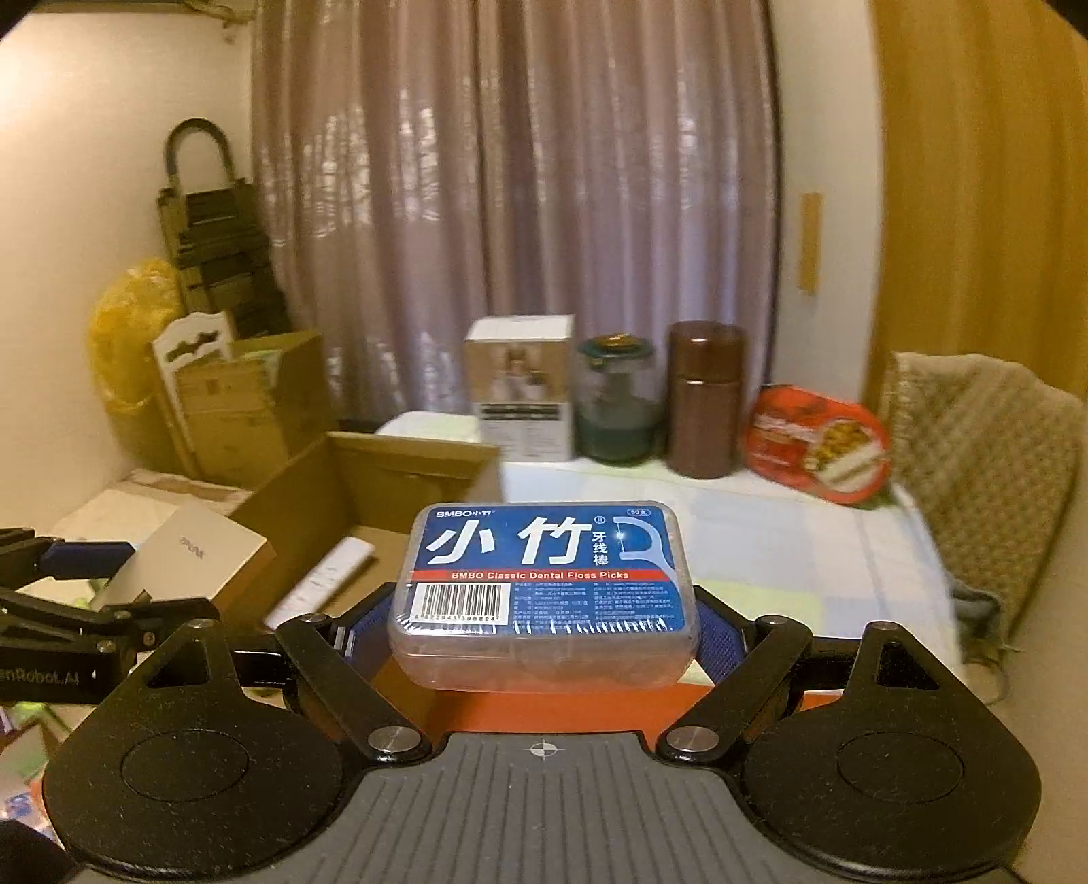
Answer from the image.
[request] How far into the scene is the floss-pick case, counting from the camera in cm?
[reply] 11.8 centimetres.
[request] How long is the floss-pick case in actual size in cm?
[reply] 7.2 centimetres.
